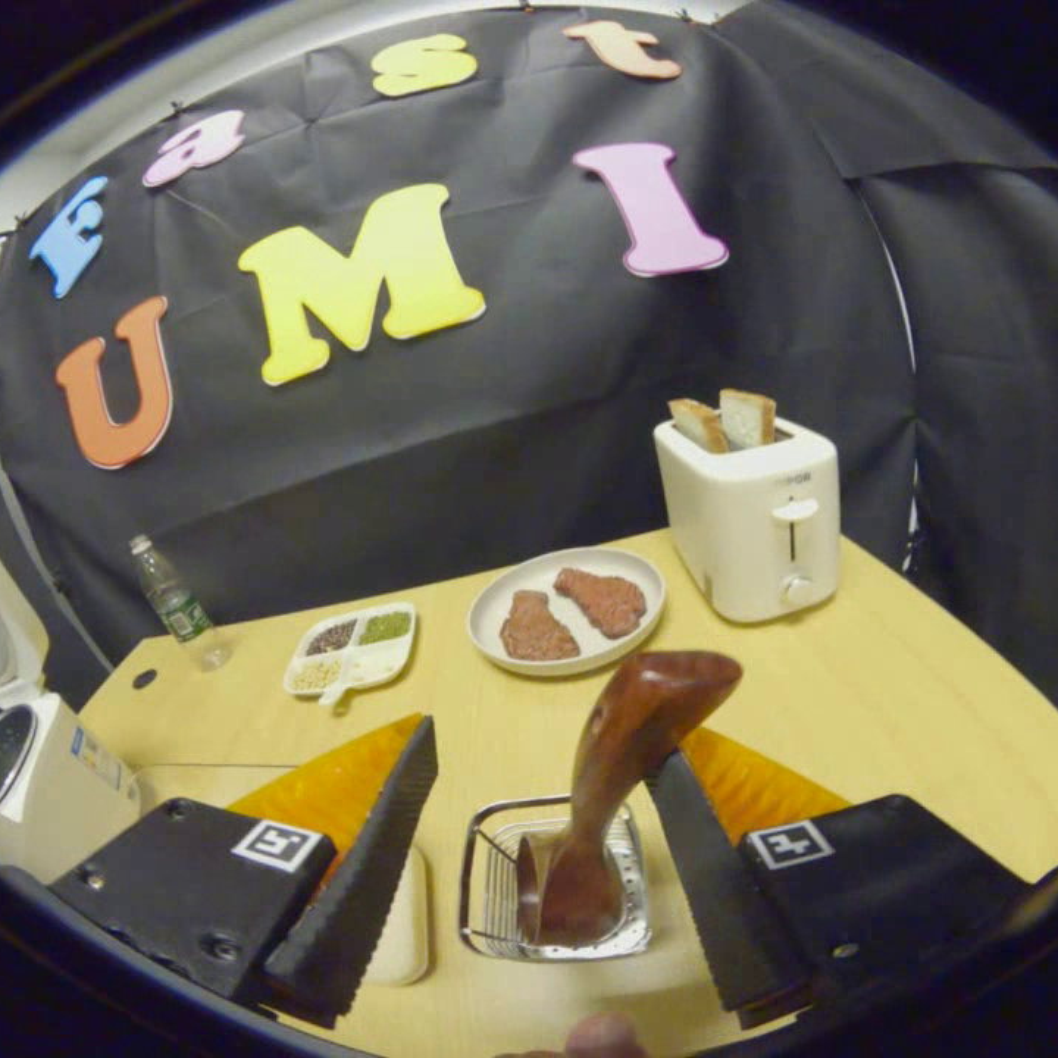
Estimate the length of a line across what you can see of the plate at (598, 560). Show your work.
Physical size ≈ 20.2 cm
Edges: (467, 629), (665, 596)
Apparent size = √((665 - 467)² + (629 - 596)²) = 201 px
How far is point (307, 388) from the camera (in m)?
0.604
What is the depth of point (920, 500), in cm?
69.9
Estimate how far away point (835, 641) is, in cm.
32.8
